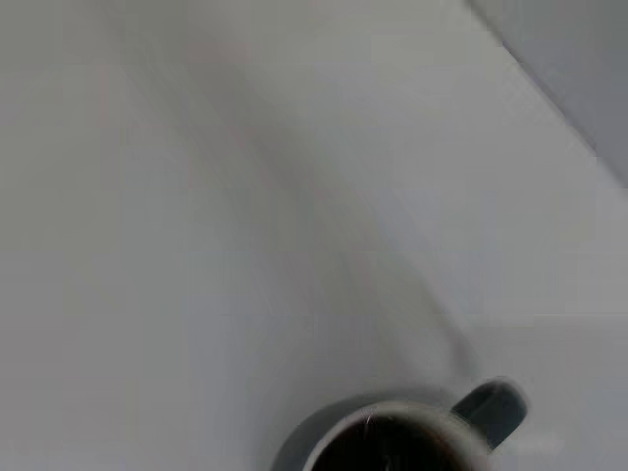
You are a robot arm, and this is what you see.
[INFO] the surface at [66, 387] depth from viewpoint: 281 millimeters.
[INFO] the surface at [214, 379] depth from viewpoint: 291 millimeters.
[INFO] the surface at [189, 416] depth from viewpoint: 284 millimeters.
[INFO] the surface at [442, 350] depth from viewpoint: 309 millimeters.
[INFO] the surface at [530, 154] depth from viewpoint: 355 millimeters.
[INFO] the surface at [555, 320] depth from viewpoint: 323 millimeters.
